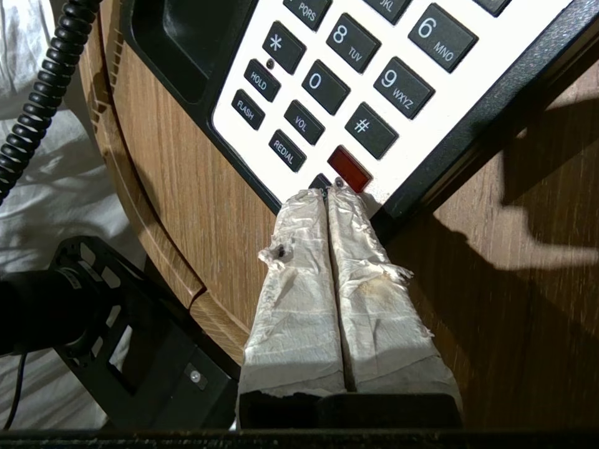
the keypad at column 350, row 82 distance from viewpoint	0.12m
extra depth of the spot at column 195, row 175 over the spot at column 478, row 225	0.07m
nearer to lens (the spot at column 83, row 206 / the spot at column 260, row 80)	the spot at column 260, row 80
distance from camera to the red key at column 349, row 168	0.13m
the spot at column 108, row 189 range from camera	0.54m
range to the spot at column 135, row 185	0.25m
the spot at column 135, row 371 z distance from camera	0.44m
